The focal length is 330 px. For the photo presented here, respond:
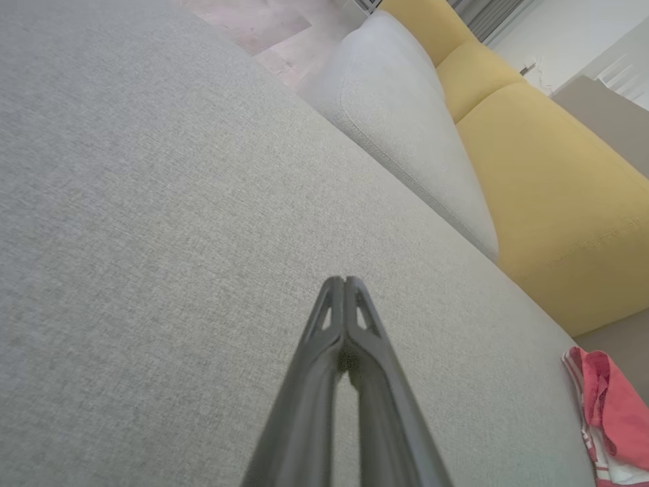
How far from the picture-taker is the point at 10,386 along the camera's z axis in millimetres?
125

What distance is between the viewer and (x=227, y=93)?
30.7 cm

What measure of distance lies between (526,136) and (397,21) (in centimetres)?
162.4

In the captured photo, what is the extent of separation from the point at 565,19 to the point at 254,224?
2686mm

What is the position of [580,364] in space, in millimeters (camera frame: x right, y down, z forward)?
(370, 177, 454)

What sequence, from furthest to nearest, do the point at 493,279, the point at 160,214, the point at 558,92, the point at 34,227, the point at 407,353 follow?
the point at 558,92, the point at 493,279, the point at 407,353, the point at 160,214, the point at 34,227

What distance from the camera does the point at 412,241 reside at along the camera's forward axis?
36.4 cm

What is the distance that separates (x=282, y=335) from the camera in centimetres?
20.1

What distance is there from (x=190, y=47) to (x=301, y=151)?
0.490ft

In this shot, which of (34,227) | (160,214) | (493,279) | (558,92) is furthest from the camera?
(558,92)

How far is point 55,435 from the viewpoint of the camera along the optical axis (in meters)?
0.127

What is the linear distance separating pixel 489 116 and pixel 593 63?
2.481 feet

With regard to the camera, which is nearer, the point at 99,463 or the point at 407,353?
the point at 99,463

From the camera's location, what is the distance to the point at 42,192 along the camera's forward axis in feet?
0.533

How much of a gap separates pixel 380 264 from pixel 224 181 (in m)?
0.150

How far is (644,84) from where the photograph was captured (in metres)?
1.454

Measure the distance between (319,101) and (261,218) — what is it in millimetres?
500

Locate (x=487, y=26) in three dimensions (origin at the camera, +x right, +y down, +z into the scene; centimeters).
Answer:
(147.4, -197.1, 279.6)

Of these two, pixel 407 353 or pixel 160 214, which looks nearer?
pixel 160 214

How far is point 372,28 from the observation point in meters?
1.354

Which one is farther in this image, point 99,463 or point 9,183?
point 9,183

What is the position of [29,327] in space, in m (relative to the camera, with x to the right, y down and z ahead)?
(-0.121, 0.034, 0.136)

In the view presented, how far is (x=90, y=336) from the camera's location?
5.77 inches
